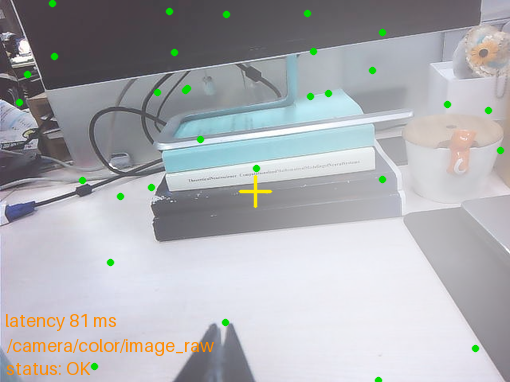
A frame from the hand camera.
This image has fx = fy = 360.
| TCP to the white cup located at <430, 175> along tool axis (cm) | 30.3 |
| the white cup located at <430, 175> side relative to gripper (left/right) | right |
